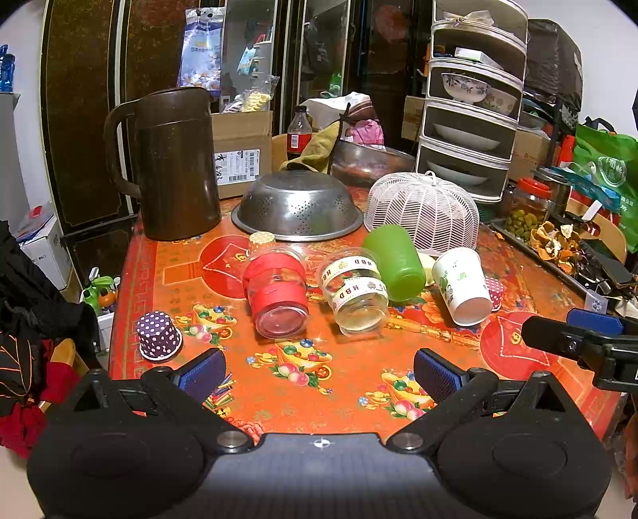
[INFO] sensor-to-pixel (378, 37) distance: 37 inches
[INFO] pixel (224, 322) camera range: 12 inches
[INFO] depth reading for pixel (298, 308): 11 inches
